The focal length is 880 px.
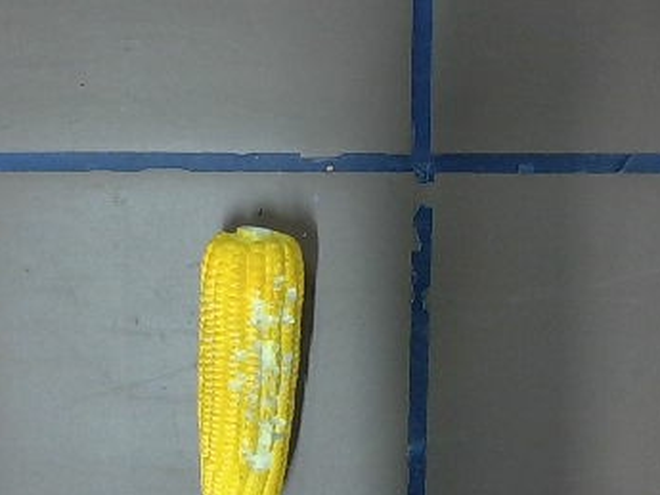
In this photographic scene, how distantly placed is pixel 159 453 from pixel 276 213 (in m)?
0.151

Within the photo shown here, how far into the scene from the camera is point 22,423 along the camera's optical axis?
48.7 cm

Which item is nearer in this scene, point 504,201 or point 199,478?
point 504,201

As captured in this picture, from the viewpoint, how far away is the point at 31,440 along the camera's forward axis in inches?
19.28

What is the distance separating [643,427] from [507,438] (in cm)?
7.3

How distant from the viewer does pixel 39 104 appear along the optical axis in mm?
447

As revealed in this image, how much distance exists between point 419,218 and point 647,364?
5.71 inches

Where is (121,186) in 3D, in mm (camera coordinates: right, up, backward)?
(-108, 32, -456)

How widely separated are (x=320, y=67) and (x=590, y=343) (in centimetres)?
20.3

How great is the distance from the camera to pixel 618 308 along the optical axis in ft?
1.539

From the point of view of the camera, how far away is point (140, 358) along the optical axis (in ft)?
1.569

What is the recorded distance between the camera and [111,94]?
1.462ft

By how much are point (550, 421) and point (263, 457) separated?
0.516ft

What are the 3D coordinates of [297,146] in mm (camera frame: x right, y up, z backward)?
(-17, 52, -451)

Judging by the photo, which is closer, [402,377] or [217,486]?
[217,486]

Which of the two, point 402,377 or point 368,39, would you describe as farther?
point 402,377

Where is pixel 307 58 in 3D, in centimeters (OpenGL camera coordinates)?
(-1.2, 9.5, -44.1)

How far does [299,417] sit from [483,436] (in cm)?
10.0

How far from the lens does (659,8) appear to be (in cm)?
43.4

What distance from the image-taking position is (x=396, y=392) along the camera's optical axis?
1.579 ft

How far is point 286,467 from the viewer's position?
461 mm
